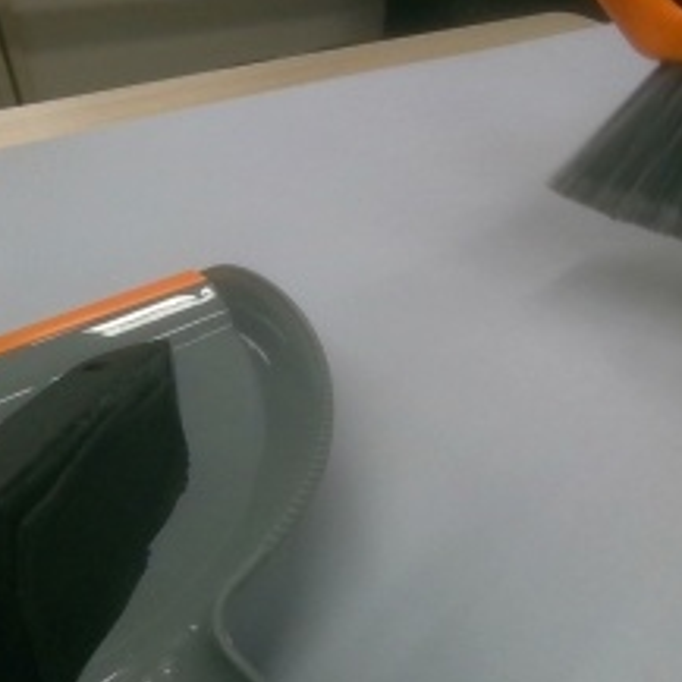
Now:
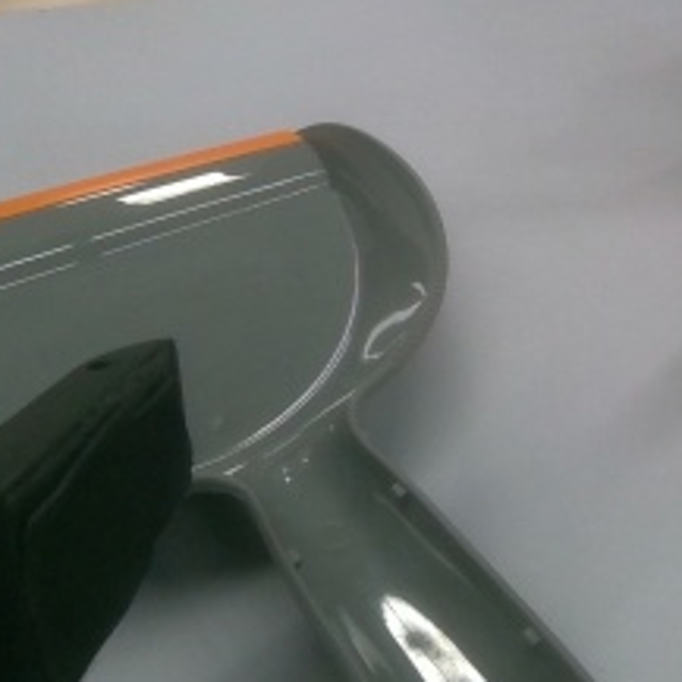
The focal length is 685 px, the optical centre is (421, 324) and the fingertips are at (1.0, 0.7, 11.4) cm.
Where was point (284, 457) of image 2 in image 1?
[145, 668]
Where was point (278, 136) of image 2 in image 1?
[184, 277]
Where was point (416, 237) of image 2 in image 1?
[307, 383]
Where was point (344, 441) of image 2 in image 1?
[206, 649]
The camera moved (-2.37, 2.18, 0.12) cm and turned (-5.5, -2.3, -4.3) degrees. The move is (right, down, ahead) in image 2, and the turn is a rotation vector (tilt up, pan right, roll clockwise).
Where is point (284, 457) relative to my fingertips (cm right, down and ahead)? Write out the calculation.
Same point in image 1: (145, 668)
Lens distortion: small
Corrected for the turn = (145, 668) rotated by (5.5, 2.3, 4.3) degrees = (166, 566)
Shift in x = 166 - 284 = -118 px
Pixels from centre = 166 - 421 = -255 px
Depth = (focal length * move right - pixels from centre * move ahead) / shift = (685 * (-2.37) - (-255) * 0.12) / (-118) = (-1623.45 - (-30.6)) / (-118) = -1592.85 / (-118) = 13.5 cm
Right of the camera = (x - centre x) * depth / focal length = (284 - 421) * 13.5 / 685 = -2.7 cm
Down from the camera = (y - centre y) * depth / focal length = (457 - 324) * 13.5 / 685 = 2.6 cm
Offset = (right, down, depth) - fingertips = (-2.7, 2.6, 13.5) - (1.0, 0.7, 11.4) = (-3.7, 1.9, 2.1) cm
Between the fingers? no
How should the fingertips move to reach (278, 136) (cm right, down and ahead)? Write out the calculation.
Same point in image 1: (184, 277)
Lens distortion: small
Corrected for the turn = (184, 277) rotated by (5.5, 2.3, 4.3) degrees = (218, 195)
Shift in x = 218 - 278 = -60 px
Pixels from centre = 218 - 421 = -203 px
Depth = (focal length * move right - pixels from centre * move ahead) / shift = (685 * (-2.37) - (-203) * 0.12) / (-60) = (-1623.45 - (-24.36)) / (-60) = -1599.09 / (-60) = 26.7 cm
Right of the camera = (x - centre x) * depth / focal length = (278 - 421) * 26.7 / 685 = -5.6 cm
Down from the camera = (y - centre y) * depth / focal length = (136 - 324) * 26.7 / 685 = -7.3 cm
Offset = (right, down, depth) - fingertips = (-5.6, -7.3, 26.7) - (1.0, 0.7, 11.4) = (-6.6, -8.0, 15.3) cm
Between the fingers? no
